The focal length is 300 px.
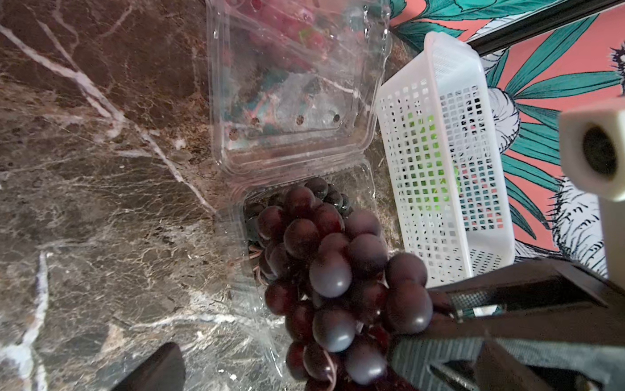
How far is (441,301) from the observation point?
4.49 inches

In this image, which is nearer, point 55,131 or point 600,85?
point 55,131

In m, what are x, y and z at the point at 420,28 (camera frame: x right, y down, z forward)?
(0.212, -0.307, 0.572)

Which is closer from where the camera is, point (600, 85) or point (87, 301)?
point (87, 301)

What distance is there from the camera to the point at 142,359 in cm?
20.0

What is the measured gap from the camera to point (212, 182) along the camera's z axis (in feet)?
0.80

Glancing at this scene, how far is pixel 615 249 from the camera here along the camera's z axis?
0.11 meters

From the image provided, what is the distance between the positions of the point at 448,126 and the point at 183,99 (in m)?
0.49

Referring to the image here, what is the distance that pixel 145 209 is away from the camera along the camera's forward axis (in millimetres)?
209

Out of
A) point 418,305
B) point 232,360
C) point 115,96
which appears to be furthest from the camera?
point 232,360

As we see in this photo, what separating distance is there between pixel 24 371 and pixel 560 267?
0.845 ft

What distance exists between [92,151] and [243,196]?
0.353 feet

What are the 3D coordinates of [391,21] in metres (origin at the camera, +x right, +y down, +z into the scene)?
(0.148, -0.304, 0.545)

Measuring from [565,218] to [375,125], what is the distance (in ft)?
1.36

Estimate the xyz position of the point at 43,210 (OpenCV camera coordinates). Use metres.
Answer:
(-0.148, 0.007, 0.173)

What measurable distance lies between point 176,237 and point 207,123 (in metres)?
0.09

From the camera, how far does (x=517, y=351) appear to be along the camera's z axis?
0.09 meters

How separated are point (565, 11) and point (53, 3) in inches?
28.78

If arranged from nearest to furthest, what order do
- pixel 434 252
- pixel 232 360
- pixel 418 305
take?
pixel 418 305
pixel 232 360
pixel 434 252

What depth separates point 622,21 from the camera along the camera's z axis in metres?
0.48

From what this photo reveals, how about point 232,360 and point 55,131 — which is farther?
point 232,360

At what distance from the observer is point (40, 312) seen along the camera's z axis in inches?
6.64

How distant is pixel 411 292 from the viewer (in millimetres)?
108
